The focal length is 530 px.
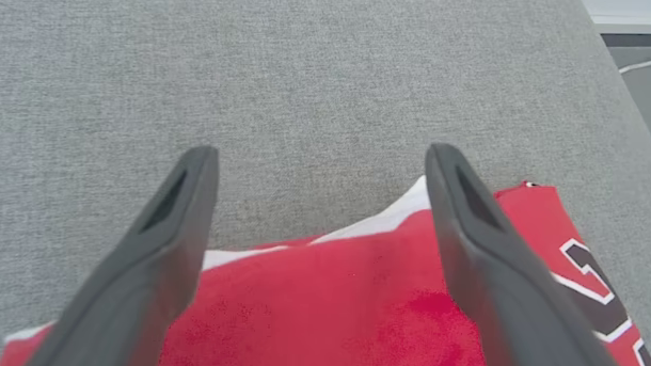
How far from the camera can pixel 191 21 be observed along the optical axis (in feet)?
0.794

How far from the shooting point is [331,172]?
22.8cm

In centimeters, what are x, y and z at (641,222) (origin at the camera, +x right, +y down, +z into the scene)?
(16.2, 2.0, 26.8)

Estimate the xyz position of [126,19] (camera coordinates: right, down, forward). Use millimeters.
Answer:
(-92, -75, 235)

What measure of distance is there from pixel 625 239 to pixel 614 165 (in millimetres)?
42

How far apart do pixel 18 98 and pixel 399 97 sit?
16.6 centimetres

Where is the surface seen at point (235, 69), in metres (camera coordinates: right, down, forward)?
(-0.041, -0.051, 0.236)

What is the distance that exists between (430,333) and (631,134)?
20.1 centimetres

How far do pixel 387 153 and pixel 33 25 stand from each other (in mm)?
167

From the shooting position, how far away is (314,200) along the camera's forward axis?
0.726ft

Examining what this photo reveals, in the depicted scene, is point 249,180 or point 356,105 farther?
point 356,105

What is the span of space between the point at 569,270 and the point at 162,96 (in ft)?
0.596

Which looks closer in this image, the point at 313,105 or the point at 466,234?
the point at 466,234

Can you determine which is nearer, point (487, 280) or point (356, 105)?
point (487, 280)

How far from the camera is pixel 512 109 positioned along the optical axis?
0.271 metres

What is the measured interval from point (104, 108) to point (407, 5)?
0.548 ft

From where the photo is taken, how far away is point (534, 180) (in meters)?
0.256

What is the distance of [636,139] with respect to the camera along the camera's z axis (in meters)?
0.295

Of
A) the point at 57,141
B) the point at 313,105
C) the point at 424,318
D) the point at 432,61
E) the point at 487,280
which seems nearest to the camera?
the point at 487,280

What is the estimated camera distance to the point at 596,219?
0.258m

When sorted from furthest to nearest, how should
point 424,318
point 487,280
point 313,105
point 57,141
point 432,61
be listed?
point 432,61
point 313,105
point 57,141
point 424,318
point 487,280

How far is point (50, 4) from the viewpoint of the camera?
22.9cm

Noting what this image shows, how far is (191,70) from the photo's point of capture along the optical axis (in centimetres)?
23.1
